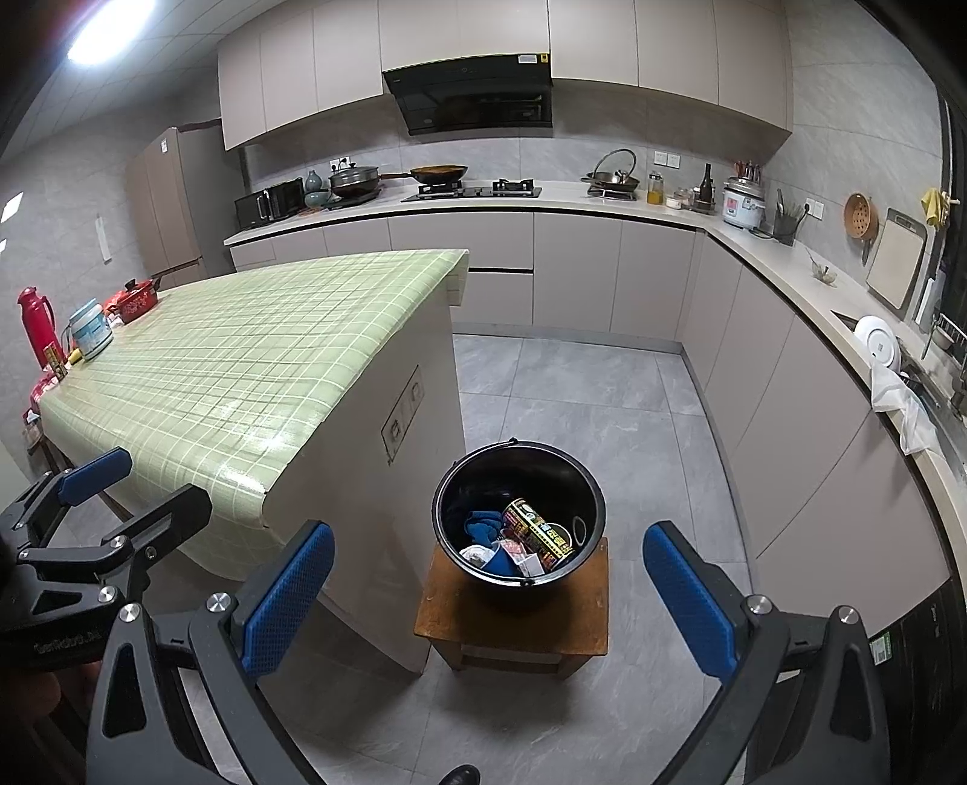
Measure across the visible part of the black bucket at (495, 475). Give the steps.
Physical size ≈ 23.9 cm
Edges: (432, 502), (604, 526)
Size in pixels = √((604 − 432)² + (526 − 502)²) = 174 px
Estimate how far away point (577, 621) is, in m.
0.59
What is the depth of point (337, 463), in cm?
42.0
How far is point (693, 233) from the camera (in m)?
1.47
